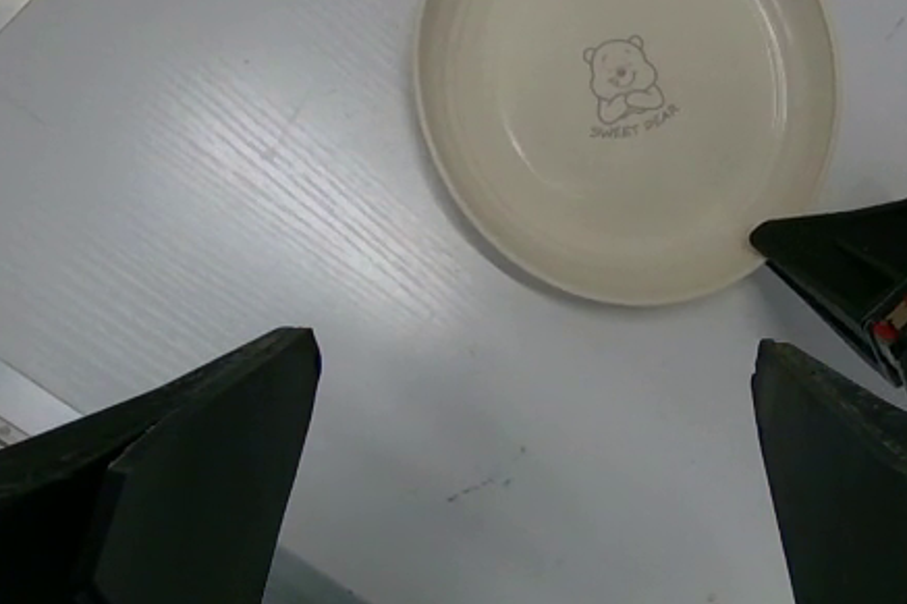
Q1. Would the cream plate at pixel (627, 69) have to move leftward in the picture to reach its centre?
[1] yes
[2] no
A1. 1

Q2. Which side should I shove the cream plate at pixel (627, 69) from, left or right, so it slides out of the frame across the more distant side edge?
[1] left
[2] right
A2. 2

